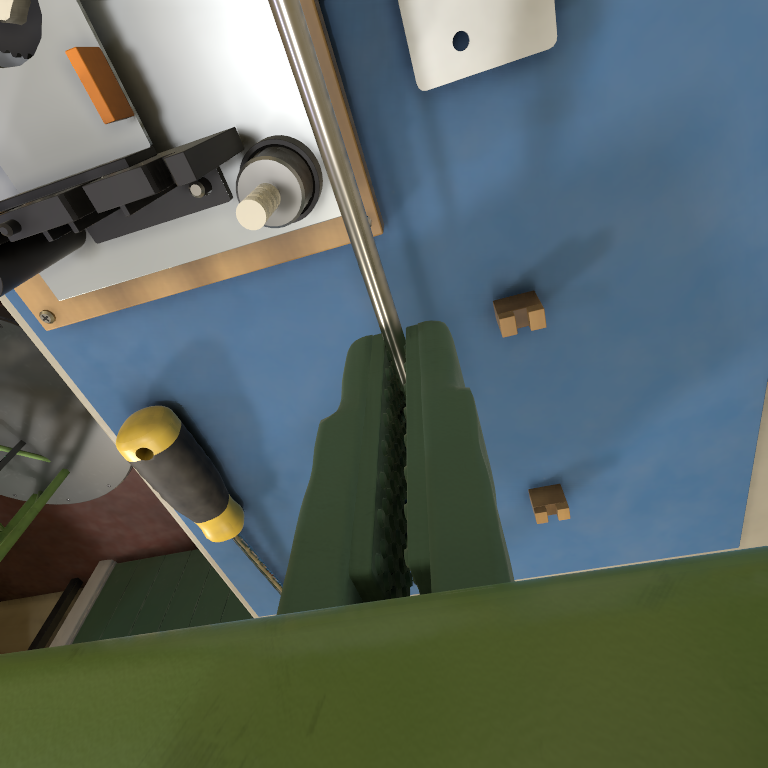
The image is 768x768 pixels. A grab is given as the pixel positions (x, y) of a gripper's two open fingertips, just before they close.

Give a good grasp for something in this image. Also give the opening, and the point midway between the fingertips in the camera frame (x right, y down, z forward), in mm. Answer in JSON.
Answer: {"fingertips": [[510, 276], [521, 337]], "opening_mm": 33, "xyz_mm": [63, -36, 234]}

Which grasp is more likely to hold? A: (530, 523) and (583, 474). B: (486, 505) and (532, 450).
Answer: A

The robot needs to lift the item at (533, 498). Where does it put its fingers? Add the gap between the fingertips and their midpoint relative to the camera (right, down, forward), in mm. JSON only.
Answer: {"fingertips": [[535, 472], [556, 519]], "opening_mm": 46, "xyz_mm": [102, 71, 306]}

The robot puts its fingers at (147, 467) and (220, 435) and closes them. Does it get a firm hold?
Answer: Yes

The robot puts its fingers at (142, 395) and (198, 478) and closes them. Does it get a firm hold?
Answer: No

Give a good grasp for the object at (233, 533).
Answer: [[114, 427], [228, 451]]

